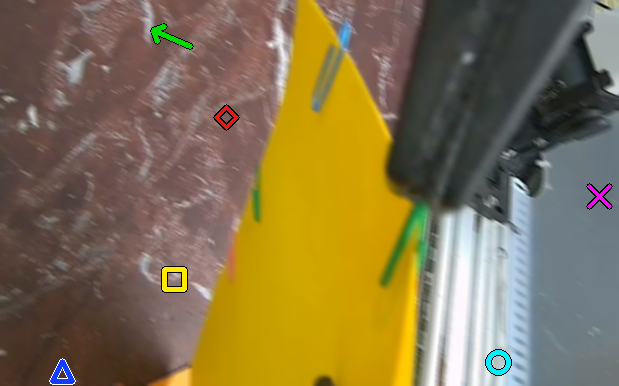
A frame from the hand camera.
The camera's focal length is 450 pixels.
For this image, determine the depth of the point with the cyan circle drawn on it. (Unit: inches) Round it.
around 16 inches

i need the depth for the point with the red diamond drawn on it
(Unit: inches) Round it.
around 13 inches

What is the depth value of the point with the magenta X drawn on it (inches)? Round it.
around 23 inches

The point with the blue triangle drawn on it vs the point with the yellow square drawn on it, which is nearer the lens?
the point with the blue triangle drawn on it

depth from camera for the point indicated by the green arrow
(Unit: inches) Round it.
around 12 inches

